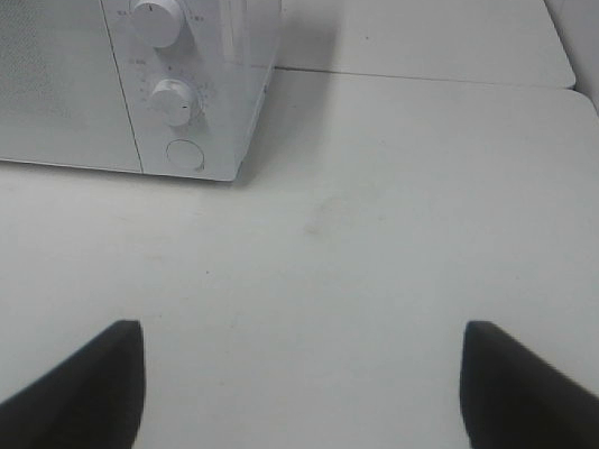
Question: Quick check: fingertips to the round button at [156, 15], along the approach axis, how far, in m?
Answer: The round button at [156, 15] is 0.340 meters ahead.

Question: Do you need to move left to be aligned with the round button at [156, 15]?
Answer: Yes

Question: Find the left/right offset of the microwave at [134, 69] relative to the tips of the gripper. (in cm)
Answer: My estimate is 13.4 centimeters to the left.

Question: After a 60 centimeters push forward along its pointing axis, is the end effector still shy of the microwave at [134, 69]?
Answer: No

